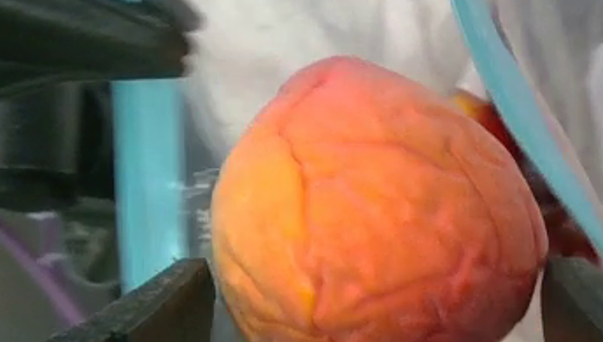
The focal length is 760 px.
**depth of the point at (305, 242)
I need it in centimeters.**
12.3 cm.

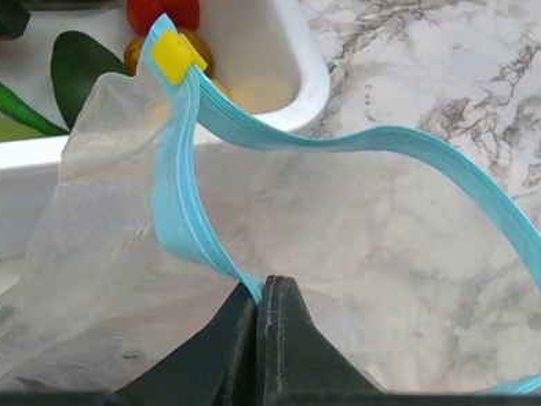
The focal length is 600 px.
**depth of the point at (230, 359)
I need it in centimeters.**
9.2 cm.

